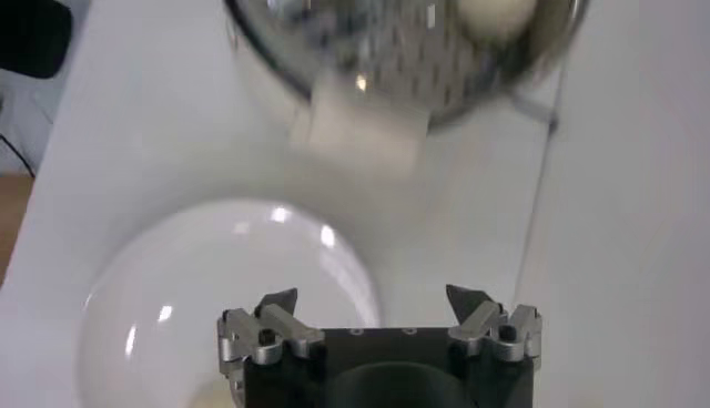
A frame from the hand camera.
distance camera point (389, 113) 24.9 cm.
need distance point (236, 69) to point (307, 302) 28.0 cm.
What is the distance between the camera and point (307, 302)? 43.1 cm.
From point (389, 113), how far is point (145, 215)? 29.3 cm.
